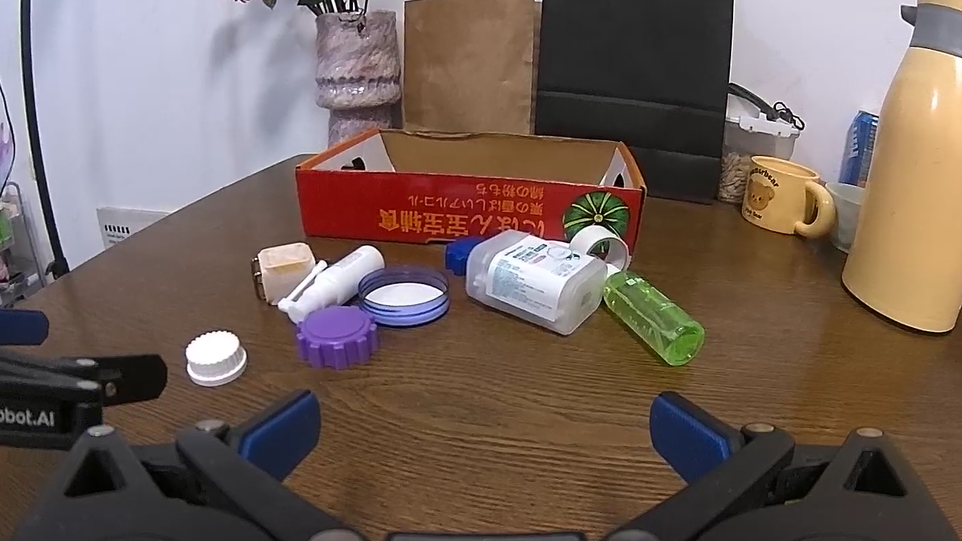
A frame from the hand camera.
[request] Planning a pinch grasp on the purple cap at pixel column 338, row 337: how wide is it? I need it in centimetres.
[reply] 5.2cm.
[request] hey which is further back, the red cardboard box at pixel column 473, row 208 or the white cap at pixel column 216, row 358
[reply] The red cardboard box.
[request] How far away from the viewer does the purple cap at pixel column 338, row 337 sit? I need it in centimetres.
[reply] 30.4cm.
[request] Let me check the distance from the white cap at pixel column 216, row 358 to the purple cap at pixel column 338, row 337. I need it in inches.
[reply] 3.2in.
